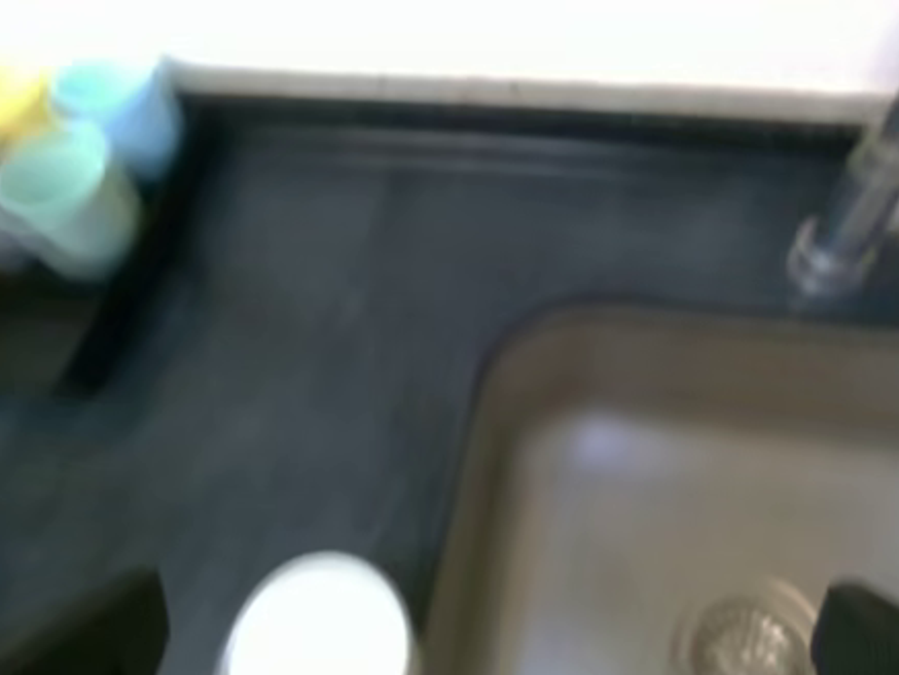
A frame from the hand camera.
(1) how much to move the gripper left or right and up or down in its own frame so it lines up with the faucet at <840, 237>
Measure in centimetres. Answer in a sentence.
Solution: The in-plane displacement from the gripper axis to the faucet at <840, 237> amounts to 20.5 cm to the right and 4.7 cm down.
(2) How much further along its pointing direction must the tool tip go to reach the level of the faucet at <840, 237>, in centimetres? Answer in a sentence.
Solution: The along-axis distance from the fingertips to the faucet at <840, 237> works out to 33.5 cm.
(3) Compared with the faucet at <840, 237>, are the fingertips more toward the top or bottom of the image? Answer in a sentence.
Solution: The fingertips are closer to the bottom edge than the faucet at <840, 237>.
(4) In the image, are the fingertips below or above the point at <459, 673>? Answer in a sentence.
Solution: In the image, the fingertips are above the point at <459, 673>.
